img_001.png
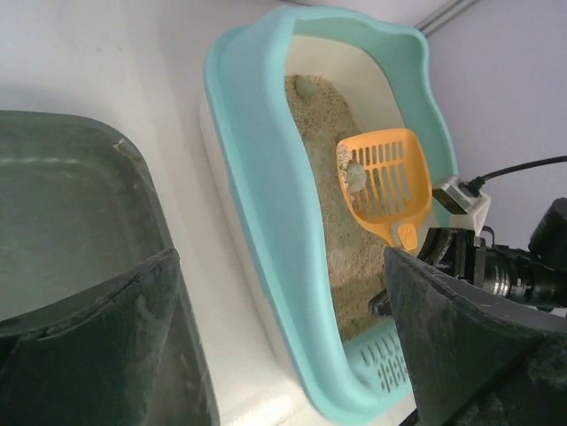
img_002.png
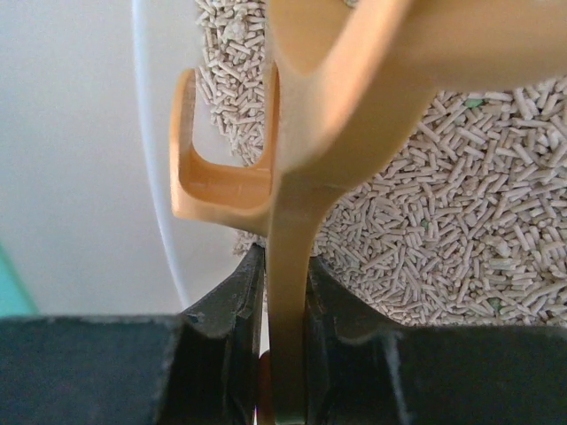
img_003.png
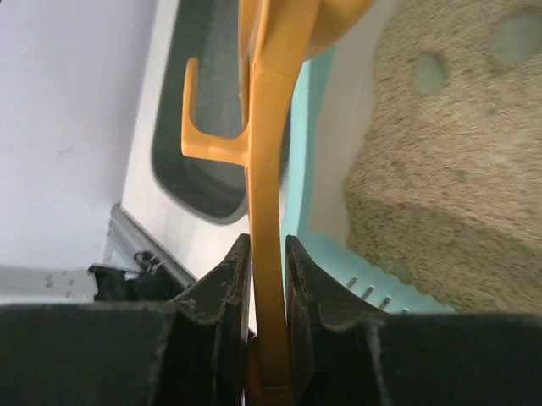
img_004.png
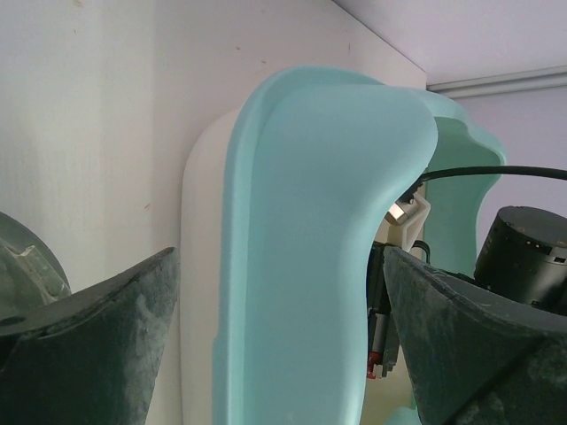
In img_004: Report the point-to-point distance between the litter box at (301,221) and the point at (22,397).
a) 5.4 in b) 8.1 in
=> a
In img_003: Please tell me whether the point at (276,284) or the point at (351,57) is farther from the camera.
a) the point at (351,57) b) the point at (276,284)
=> a
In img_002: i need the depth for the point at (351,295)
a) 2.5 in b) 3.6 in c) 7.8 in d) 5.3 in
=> b
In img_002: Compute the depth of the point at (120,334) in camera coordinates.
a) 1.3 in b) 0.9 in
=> a
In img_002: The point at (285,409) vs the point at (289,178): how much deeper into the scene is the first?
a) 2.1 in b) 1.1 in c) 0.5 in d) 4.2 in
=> b
